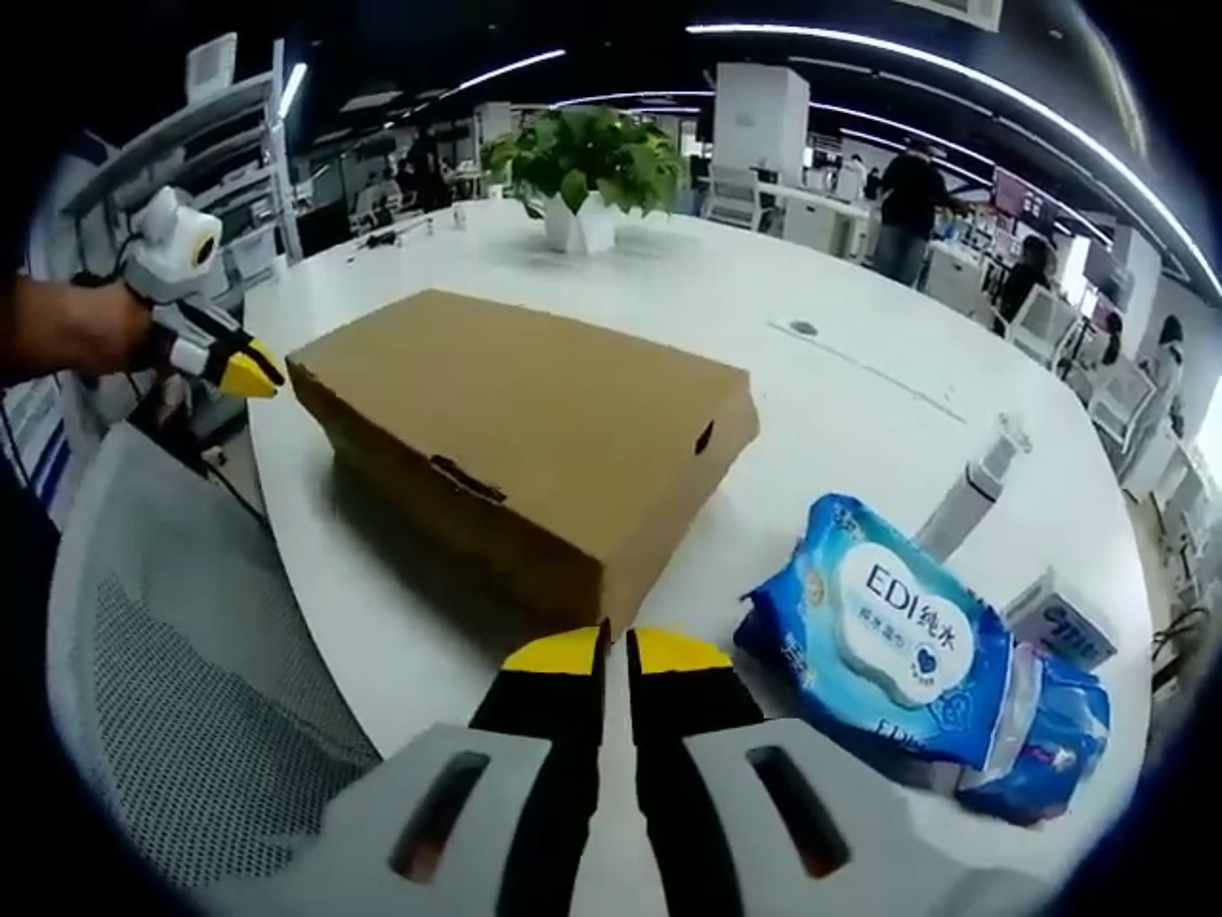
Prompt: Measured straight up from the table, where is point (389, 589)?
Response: Approximately 0.0 centimeters

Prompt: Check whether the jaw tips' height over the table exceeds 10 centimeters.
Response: No

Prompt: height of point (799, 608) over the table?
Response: Approximately 4.3 centimeters

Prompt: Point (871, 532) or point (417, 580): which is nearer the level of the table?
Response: Point (417, 580)

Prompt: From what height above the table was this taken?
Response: Approximately 21.0 centimeters

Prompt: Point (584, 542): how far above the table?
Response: Approximately 10.2 centimeters

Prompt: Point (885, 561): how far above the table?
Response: Approximately 3.8 centimeters

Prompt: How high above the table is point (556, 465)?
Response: Approximately 10.1 centimeters

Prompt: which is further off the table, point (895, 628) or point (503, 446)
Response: Point (503, 446)

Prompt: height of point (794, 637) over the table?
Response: Approximately 4.1 centimeters

